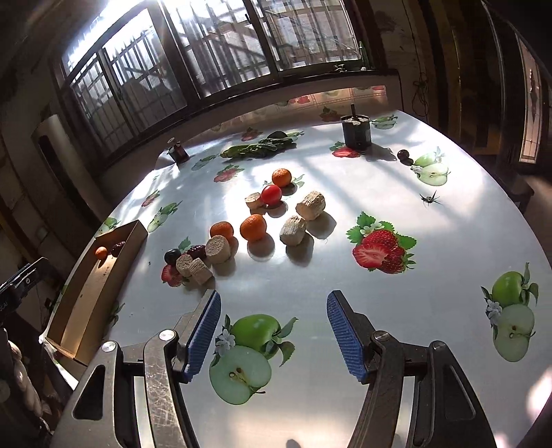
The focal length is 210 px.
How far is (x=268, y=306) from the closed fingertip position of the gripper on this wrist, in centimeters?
7.7

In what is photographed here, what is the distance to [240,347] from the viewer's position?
176 millimetres

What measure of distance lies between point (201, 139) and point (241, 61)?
85.7cm

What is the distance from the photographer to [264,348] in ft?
0.56

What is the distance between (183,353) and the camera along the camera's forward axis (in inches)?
2.59

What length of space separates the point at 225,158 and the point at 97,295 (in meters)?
0.47

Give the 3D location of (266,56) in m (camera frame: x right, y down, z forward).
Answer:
(-0.038, -1.155, 0.971)

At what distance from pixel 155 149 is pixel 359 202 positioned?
166.0 cm

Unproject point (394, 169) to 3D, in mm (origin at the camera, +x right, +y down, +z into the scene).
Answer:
(199, -113, 294)

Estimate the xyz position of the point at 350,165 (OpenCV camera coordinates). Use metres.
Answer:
(0.135, -0.127, 0.335)

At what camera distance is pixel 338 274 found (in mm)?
200

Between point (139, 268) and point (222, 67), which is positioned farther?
point (222, 67)

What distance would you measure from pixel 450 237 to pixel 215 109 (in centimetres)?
141.2

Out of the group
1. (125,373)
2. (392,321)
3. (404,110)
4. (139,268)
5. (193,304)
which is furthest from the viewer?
(404,110)

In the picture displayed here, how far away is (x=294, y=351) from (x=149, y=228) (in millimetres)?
391

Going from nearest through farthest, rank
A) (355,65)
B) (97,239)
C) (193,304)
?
(193,304), (97,239), (355,65)

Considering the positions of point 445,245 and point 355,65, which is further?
point 355,65

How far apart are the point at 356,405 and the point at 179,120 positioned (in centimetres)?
165.0

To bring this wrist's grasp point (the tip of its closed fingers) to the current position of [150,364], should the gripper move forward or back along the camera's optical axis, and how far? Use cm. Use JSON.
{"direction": "back", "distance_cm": 7.4}

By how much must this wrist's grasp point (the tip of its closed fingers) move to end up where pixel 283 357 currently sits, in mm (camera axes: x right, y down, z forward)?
(8, 64, 30)

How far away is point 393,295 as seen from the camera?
6.49 inches

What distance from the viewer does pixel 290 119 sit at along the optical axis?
0.60 meters

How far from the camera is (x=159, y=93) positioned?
1209mm

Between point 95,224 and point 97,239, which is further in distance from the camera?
point 95,224

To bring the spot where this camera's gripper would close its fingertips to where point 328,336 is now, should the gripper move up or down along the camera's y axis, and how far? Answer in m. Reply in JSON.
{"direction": "down", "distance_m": 0.047}

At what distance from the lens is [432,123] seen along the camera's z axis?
95.8 centimetres

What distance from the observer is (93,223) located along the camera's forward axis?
148.8cm
